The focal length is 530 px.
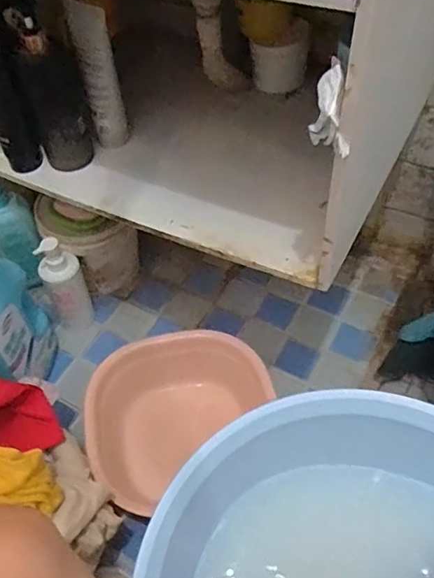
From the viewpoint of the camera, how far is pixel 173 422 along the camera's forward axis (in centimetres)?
84.4

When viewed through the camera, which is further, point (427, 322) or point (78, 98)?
point (427, 322)

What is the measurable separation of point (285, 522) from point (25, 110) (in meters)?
0.60

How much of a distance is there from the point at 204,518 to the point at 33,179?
1.744 feet

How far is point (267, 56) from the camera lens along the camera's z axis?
792mm

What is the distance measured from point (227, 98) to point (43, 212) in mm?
380

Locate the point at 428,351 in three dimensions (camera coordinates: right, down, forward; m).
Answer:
(0.352, 0.104, 0.894)

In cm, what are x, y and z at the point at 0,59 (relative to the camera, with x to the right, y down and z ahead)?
(-27.6, -29.3, 66.7)

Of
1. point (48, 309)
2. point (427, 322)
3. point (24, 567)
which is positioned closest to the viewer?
point (24, 567)

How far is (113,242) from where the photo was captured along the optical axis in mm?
946

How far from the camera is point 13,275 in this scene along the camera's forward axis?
2.557 ft

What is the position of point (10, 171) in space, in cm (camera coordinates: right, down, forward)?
(-31.4, -17.8, 79.3)

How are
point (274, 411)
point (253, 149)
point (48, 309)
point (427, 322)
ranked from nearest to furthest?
point (274, 411), point (253, 149), point (427, 322), point (48, 309)

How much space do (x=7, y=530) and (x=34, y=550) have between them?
0.074 feet

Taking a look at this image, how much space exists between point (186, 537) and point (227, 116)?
58.6cm

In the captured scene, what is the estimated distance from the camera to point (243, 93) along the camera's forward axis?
808mm

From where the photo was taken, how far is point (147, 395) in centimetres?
83.9

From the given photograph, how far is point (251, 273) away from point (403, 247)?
12.96 inches

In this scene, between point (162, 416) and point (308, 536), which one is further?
point (162, 416)

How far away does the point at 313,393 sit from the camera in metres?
0.54

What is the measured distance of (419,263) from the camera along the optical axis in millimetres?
1072

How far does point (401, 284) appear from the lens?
1.04 meters

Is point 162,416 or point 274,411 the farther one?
point 162,416
